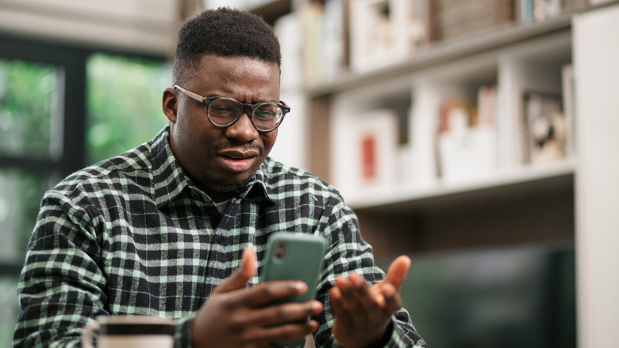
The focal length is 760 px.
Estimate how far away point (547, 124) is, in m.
2.31
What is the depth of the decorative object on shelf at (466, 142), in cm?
255.1
